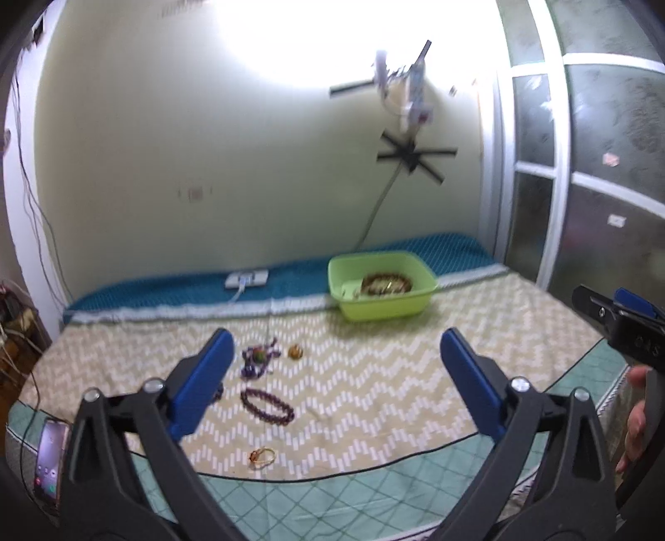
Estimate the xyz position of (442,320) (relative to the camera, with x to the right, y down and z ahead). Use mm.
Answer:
(170, 83, 374)

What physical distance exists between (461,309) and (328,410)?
0.273 m

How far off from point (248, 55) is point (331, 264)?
0.525m

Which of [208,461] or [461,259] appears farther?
[461,259]

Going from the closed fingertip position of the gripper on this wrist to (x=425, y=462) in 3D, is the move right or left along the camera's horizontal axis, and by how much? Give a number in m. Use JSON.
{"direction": "right", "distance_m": 0.084}

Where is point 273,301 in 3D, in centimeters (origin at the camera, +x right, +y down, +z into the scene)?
(-11.4, 6.2, 46.6)

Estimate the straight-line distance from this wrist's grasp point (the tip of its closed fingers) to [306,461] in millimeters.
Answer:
165

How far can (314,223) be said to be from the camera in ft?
1.941

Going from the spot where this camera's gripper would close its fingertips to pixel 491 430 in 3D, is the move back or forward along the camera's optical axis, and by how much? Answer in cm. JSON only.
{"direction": "back", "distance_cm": 7.2}

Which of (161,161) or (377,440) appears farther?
(161,161)

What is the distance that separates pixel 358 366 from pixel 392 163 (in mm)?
480

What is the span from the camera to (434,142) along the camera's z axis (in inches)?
22.90

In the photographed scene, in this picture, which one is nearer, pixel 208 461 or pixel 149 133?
pixel 208 461

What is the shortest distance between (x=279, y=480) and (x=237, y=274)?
0.468 metres

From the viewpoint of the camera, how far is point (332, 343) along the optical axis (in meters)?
0.356

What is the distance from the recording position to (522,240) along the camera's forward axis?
559 mm

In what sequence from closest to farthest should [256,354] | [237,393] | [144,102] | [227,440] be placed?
[227,440]
[237,393]
[256,354]
[144,102]

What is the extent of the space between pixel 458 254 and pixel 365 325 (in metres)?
0.361

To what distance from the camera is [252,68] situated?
43.2 centimetres

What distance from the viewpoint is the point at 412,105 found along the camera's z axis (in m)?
0.476

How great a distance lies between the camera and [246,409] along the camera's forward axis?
0.819ft

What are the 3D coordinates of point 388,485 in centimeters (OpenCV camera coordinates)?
(4.8, 19.2, 16.1)

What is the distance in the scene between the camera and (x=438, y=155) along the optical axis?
0.596 metres

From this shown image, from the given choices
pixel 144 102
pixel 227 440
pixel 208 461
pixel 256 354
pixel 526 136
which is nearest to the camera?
pixel 208 461

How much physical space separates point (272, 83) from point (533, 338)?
70.1cm

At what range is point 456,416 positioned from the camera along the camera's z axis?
0.705 feet

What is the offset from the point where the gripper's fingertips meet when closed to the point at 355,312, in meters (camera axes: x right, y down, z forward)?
(0.034, 0.035, 0.264)
